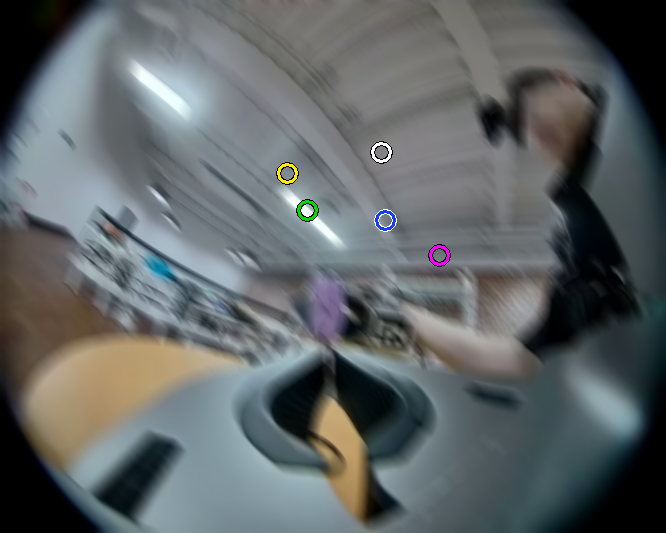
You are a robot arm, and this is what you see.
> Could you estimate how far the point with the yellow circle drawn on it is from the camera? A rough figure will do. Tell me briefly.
About 2.3 m from the camera.
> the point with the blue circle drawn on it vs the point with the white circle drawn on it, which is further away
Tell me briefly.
The more distant is the point with the blue circle drawn on it.
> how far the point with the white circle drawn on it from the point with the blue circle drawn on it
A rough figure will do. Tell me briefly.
Best guess: 0.9 m.
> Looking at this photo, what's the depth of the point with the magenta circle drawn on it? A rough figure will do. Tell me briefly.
2.2 m, roughly.
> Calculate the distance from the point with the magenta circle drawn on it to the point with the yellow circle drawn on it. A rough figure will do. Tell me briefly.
Roughly 2.7 m.
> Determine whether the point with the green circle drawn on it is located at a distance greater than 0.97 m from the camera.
yep
